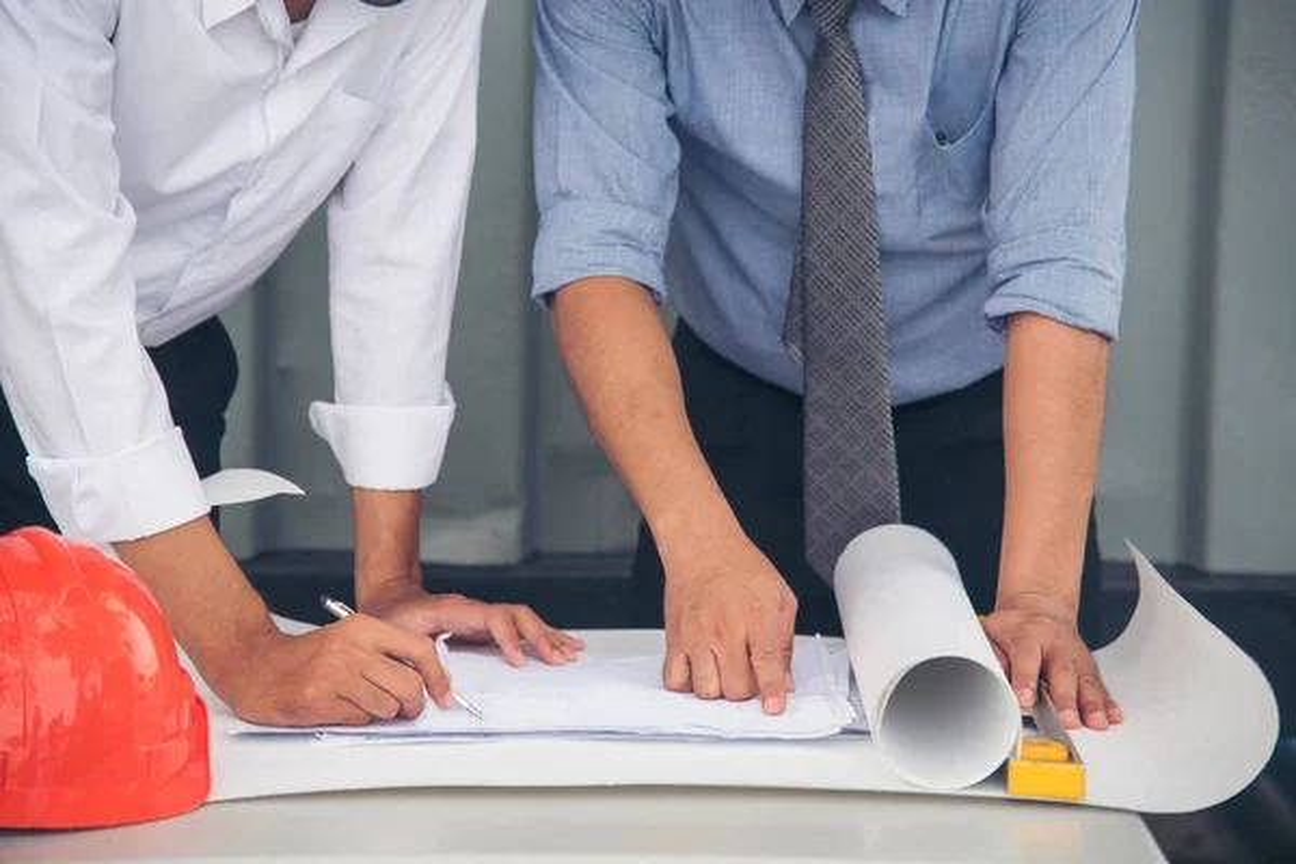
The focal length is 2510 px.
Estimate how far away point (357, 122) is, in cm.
188.3
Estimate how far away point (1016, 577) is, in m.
1.816
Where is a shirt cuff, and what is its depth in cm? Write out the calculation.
Pixel: (124, 491)
Edge pixels: (46, 500), (201, 482)
Size in the image = √((201 - 46)² + (500 - 482)²) = 156 px
True size ≈ 10.6 cm
Depth = focal length × true size / size in the image = 2510 × 10.6 / 156 = 170.6 cm
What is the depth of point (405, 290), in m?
1.939
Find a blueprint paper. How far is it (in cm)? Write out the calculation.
Pixel: (1124, 763)
Edge pixels: (217, 763), (1271, 703)
Size in the image = √((1271 - 217)² + (763 - 703)²) = 1056 px
True size ≈ 65.7 cm
Depth = focal length × true size / size in the image = 2510 × 65.7 / 1056 = 156.2 cm
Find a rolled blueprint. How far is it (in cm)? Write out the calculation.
Pixel: (923, 662)
Edge pixels: (873, 530), (970, 785)
Size in the image = √((970 - 873)² + (785 - 530)²) = 273 px
True size ≈ 17.2 cm
Depth = focal length × true size / size in the image = 2510 × 17.2 / 273 = 158.1 cm
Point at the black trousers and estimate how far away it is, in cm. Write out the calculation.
Pixel: (776, 500)
Edge pixels: (703, 452), (1091, 525)
Size in the image = √((1091 - 703)² + (525 - 452)²) = 395 px
True size ≈ 34.6 cm
Depth = focal length × true size / size in the image = 2510 × 34.6 / 395 = 219.9 cm
